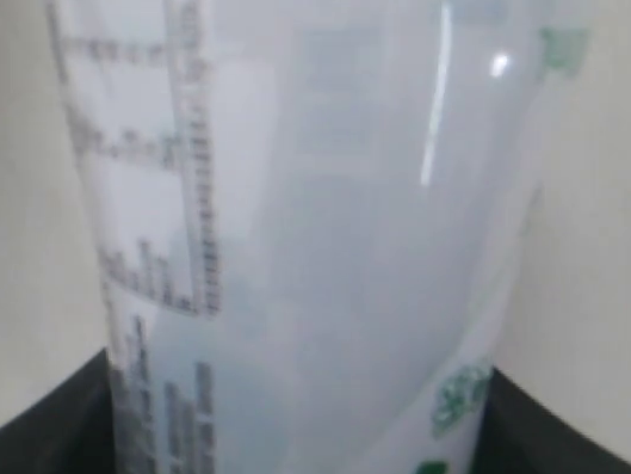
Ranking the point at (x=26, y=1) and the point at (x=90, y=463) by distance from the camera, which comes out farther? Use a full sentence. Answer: Between the point at (x=26, y=1) and the point at (x=90, y=463), the more distant from the lens is the point at (x=26, y=1).
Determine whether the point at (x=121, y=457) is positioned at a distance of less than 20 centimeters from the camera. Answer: yep
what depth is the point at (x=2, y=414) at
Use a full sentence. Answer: Seen from the camera, the point at (x=2, y=414) lies at a depth of 17.3 centimeters.
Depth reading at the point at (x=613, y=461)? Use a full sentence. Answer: The camera is separated from the point at (x=613, y=461) by 7.8 centimeters.
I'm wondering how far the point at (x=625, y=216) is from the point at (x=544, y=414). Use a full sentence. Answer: The distance from the point at (x=544, y=414) to the point at (x=625, y=216) is 6.3 centimeters.
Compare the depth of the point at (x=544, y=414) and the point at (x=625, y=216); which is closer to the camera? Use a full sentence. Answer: Weighing the point at (x=544, y=414) against the point at (x=625, y=216) for camera distance, the nearer is the point at (x=544, y=414).
